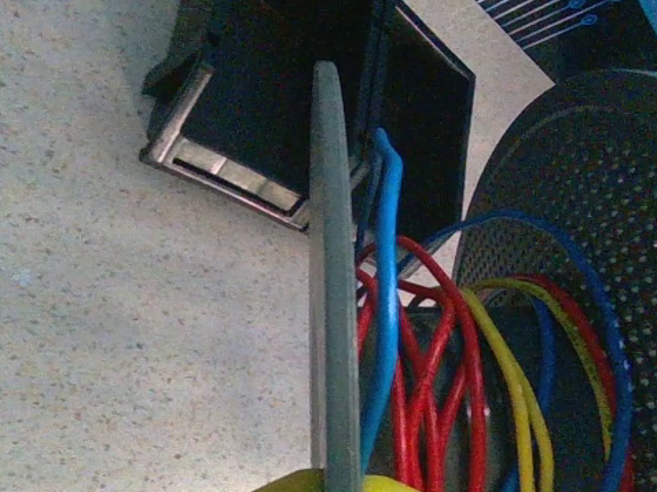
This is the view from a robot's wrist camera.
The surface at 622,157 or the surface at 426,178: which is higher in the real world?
surface at 622,157
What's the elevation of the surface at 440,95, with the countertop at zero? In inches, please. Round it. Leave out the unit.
2
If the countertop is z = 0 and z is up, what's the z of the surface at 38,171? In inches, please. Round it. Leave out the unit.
0
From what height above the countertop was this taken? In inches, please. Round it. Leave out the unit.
12
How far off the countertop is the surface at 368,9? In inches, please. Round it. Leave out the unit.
3
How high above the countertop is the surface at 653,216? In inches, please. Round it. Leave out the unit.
11
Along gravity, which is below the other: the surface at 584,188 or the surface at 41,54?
surface at 41,54
